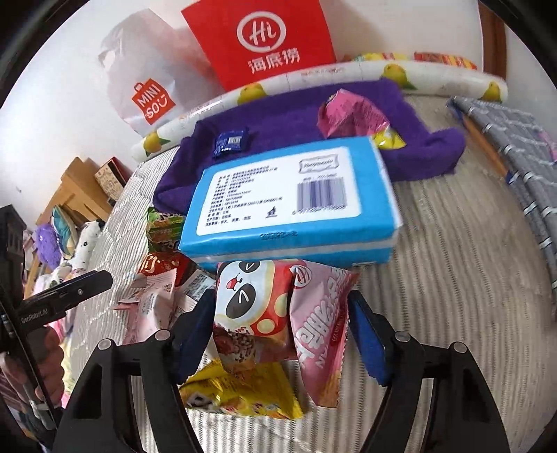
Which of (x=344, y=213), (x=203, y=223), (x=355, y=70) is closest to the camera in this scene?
(x=344, y=213)

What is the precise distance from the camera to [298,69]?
0.988ft

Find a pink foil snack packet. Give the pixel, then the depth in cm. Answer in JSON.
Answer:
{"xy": [320, 324], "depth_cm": 8.1}

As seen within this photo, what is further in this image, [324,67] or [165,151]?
[165,151]

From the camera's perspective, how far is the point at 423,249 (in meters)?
0.148

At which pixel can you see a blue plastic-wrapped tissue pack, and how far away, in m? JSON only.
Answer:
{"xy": [292, 202], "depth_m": 0.134}

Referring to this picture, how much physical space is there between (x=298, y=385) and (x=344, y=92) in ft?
0.931

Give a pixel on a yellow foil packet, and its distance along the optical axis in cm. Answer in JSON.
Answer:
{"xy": [240, 394], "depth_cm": 9.8}

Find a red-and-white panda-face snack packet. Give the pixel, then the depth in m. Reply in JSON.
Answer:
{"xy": [250, 307], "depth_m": 0.085}

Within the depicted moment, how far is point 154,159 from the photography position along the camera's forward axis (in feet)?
1.368

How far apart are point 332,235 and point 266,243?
0.136ft

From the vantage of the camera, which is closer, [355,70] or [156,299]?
[156,299]

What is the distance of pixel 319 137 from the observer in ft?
0.833

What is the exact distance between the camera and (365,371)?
0.385ft

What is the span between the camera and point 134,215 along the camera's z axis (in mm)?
313

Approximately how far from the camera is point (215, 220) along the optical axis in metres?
0.148

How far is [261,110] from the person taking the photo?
31.6 cm

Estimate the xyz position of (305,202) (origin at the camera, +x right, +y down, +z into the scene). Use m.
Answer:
(0.014, -0.021, 0.130)

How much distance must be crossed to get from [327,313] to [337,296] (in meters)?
0.013

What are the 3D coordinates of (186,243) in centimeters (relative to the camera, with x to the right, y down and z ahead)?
(-7.2, 0.5, 15.0)

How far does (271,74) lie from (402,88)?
23.7 centimetres
